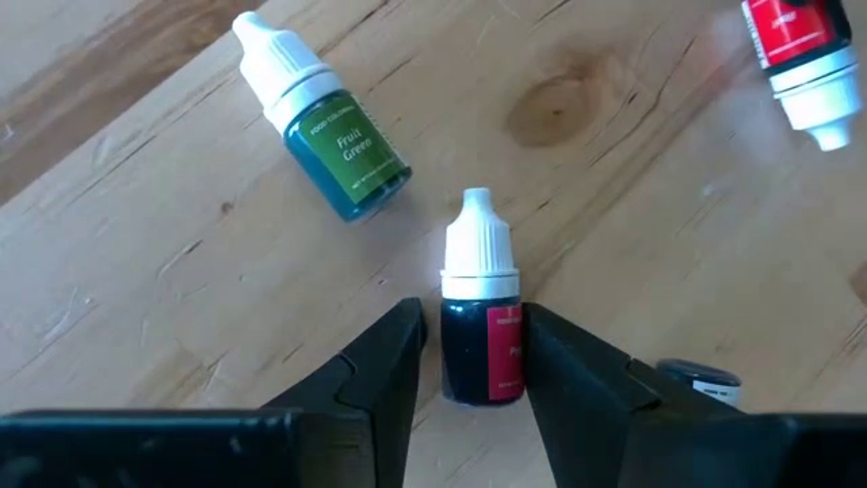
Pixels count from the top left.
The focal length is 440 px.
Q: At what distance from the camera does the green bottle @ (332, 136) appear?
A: Around 8 centimeters.
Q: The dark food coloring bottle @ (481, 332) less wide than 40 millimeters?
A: Yes.
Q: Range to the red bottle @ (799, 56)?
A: Around 11 centimeters.
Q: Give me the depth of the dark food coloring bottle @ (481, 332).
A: Around 9 centimeters.
